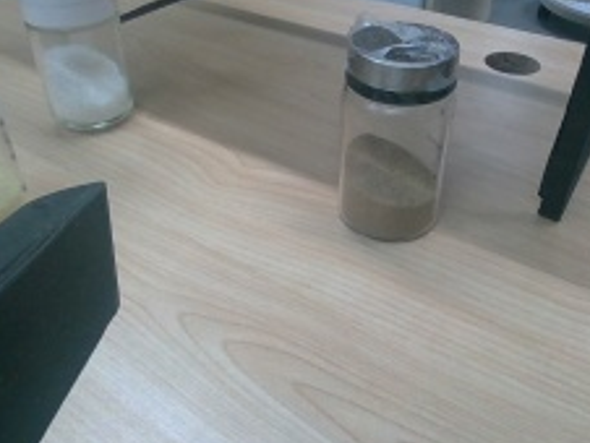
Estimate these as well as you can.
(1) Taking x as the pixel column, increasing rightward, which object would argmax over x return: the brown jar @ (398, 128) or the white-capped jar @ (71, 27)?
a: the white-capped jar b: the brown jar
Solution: b
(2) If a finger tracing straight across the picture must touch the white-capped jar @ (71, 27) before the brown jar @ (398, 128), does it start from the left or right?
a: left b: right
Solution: a
